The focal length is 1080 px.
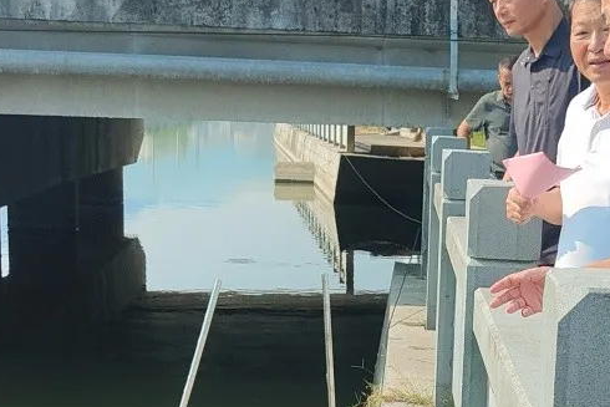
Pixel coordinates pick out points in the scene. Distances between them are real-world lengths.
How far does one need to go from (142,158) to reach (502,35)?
127 ft

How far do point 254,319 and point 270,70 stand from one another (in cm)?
615

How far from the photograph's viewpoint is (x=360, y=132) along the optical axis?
27.9 meters

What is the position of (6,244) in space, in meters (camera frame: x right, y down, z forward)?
(-5.41, 0.75, 19.71)

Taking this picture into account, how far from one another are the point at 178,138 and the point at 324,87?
159 feet

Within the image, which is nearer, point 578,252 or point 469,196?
point 578,252

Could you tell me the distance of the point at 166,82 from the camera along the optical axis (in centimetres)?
716

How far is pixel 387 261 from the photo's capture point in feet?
64.6

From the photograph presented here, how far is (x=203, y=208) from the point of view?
2690cm

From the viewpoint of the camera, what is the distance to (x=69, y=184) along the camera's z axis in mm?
17769

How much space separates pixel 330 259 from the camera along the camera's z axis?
756 inches

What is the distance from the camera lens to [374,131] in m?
28.6

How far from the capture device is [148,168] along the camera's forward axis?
40496mm

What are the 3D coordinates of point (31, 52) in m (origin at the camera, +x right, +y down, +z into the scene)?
(-1.69, -0.93, 6.78)

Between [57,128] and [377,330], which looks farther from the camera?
[57,128]

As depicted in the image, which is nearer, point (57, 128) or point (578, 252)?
point (578, 252)

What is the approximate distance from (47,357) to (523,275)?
30.2 ft

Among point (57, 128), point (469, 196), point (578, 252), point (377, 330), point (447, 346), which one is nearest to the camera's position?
point (578, 252)

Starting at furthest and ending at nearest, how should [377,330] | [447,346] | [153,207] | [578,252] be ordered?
[153,207]
[377,330]
[447,346]
[578,252]

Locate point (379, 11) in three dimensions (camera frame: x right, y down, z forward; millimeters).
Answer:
(470, -1214, 6934)

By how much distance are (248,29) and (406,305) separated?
2.47 meters

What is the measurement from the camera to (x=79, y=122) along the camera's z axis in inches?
654

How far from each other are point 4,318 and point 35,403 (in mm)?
3508
